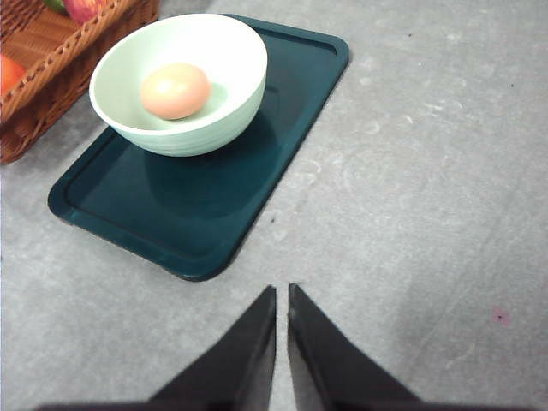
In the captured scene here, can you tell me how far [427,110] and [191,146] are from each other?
199 mm

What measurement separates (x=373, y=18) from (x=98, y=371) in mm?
394

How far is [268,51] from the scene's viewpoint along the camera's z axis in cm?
38.3

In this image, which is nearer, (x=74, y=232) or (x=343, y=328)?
(x=343, y=328)

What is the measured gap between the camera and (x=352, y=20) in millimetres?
401

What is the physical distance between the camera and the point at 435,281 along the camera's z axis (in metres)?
0.252

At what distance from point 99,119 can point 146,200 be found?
0.114m

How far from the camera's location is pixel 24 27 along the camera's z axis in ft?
1.420

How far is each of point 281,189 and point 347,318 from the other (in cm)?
10.8

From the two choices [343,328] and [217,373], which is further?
[343,328]

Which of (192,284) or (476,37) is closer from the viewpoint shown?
(192,284)

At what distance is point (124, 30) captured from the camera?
1.249 feet

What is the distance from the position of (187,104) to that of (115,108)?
53 millimetres

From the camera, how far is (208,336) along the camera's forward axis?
246 millimetres

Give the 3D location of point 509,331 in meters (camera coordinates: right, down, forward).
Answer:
(0.136, 0.076, 0.232)

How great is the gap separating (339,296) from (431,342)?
0.197 feet

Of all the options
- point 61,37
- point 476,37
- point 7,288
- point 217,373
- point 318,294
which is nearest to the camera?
point 217,373

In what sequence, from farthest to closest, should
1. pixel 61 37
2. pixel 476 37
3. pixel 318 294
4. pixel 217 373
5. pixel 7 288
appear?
pixel 61 37
pixel 476 37
pixel 7 288
pixel 318 294
pixel 217 373

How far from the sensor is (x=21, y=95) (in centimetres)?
29.5

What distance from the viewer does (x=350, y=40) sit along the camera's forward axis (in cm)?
38.5

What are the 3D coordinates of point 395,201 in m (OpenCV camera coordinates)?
(0.084, -0.002, 0.285)

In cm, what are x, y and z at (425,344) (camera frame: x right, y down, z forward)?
(8.6, 8.4, 23.3)

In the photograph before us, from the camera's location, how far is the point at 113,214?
297 millimetres
